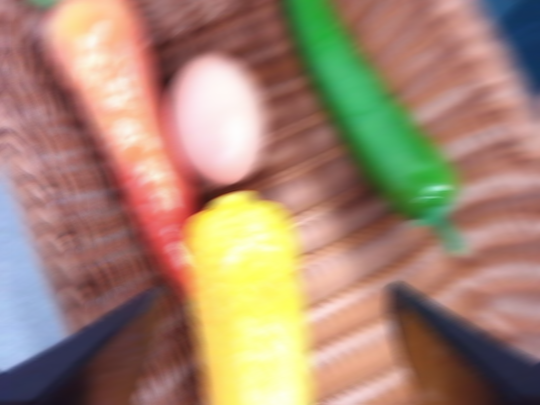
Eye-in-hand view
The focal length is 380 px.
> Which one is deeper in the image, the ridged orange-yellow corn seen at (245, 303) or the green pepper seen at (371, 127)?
green pepper
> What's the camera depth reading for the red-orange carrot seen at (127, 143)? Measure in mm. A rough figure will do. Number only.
164
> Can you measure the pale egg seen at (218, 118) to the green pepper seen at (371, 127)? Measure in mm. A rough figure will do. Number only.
69
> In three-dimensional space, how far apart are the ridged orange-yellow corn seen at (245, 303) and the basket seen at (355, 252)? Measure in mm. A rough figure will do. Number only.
75
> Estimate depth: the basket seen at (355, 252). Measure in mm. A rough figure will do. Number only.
196
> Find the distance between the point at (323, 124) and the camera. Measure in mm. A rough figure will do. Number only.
205
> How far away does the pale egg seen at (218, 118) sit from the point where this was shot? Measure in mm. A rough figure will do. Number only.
167
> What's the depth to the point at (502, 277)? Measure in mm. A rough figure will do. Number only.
175
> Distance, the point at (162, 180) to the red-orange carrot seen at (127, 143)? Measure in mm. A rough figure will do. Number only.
21
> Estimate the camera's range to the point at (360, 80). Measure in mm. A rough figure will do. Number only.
180
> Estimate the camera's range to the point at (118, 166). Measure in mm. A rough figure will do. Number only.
167
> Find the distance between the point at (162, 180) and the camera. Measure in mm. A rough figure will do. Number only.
169
